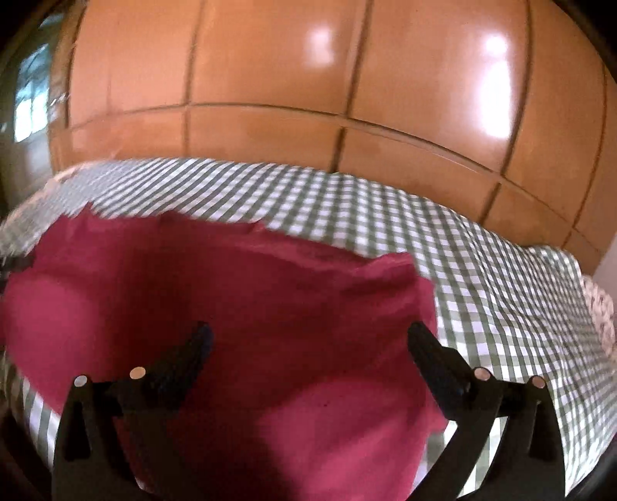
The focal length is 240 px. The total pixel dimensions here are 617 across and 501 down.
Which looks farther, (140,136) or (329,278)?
(140,136)

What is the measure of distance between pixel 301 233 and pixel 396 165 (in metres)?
0.29

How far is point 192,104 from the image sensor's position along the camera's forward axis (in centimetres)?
44.3

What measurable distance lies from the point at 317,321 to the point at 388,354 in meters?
0.06

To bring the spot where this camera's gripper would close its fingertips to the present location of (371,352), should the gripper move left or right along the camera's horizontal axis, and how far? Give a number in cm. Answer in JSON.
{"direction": "right", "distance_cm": 4.6}

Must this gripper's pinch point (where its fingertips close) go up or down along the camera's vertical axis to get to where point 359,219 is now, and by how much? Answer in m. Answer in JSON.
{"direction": "up", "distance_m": 0.092}

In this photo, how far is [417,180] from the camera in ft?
1.45

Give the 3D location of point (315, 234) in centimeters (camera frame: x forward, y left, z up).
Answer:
(28.8, -1.3, 2.9)

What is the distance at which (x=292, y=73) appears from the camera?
0.37 metres

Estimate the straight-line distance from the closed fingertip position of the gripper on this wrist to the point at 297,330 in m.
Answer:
0.04

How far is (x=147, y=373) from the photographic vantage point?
0.200ft

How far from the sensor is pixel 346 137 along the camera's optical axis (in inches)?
17.00

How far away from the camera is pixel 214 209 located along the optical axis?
1.016ft

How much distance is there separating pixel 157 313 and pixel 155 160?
500 millimetres

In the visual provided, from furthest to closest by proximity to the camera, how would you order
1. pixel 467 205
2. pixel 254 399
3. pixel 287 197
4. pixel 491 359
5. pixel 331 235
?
1. pixel 467 205
2. pixel 287 197
3. pixel 331 235
4. pixel 491 359
5. pixel 254 399

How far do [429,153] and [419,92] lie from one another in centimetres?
13.3

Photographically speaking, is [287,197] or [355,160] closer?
[287,197]

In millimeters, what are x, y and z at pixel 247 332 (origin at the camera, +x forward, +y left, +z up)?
(158, 40, -52)

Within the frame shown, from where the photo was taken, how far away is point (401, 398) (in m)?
0.12

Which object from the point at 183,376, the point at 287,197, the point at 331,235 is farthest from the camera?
the point at 287,197

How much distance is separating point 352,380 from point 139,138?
2.585 feet

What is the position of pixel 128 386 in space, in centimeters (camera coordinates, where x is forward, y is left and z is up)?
(5.2, 5.7, -4.2)

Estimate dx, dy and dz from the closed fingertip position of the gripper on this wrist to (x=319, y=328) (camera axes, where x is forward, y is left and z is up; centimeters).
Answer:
(3.7, -1.0, -1.5)

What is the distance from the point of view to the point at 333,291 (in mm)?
193

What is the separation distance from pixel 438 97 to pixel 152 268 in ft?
1.79

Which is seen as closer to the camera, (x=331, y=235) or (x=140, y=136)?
(x=331, y=235)

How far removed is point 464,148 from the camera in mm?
372
